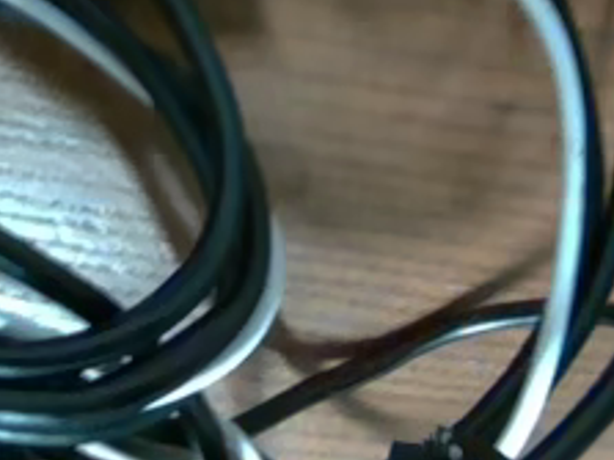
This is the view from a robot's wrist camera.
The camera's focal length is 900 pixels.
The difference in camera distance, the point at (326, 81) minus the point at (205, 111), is 1.2 inches.
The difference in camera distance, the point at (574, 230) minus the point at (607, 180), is -1.7 inches.
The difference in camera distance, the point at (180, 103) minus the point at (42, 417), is 1.4 inches.
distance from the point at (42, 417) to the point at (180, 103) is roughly 2.1 inches
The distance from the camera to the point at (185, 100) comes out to 5.3 inches.
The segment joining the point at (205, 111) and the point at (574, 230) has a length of 2.1 inches.
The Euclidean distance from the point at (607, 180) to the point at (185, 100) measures 3.4 inches.
